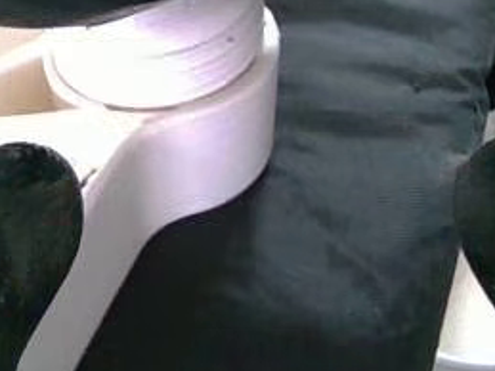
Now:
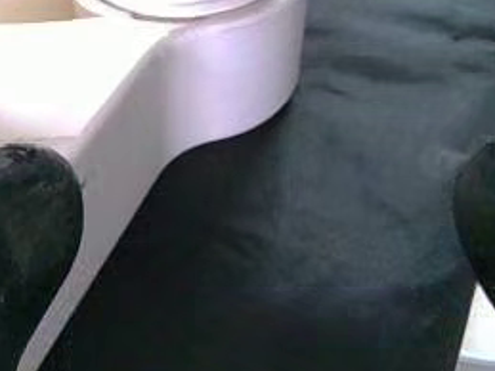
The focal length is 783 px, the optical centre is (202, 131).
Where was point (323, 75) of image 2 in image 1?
[291, 133]
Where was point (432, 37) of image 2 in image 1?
[396, 88]
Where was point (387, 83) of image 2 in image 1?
[352, 137]
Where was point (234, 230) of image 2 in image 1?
[210, 292]
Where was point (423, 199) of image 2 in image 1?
[388, 255]
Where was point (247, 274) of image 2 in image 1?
[223, 336]
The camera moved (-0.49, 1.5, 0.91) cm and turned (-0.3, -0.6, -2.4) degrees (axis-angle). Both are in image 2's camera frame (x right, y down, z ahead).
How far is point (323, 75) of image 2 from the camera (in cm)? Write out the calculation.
Same point in image 1: (291, 133)
Lens distortion: small
Corrected for the turn = (291, 133) rotated by (0.3, 0.6, 2.4) degrees = (299, 133)
Shift in y = 133 - 75 = 58 px
Pixels from centre = 133 - 131 = 2 px
Depth = (focal length * move down - pixels from centre * move ahead) / shift = (783 * 1.5 - 2 * 0.91) / 58 = (1174.5 - 1.82) / 58 = 1172.68 / 58 = 20.2 cm
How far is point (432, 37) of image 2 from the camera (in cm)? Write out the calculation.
Same point in image 1: (396, 88)
Lens distortion: small
Corrected for the turn = (396, 88) rotated by (0.3, 0.6, 2.4) degrees = (407, 92)
Shift in y = 92 - 37 = 55 px
Pixels from centre = 92 - 131 = -39 px
Depth = (focal length * move down - pixels from centre * move ahead) / shift = (783 * 1.5 - (-39) * 0.91) / 55 = (1174.5 - (-35.49)) / 55 = 1209.99 / 55 = 22.0 cm
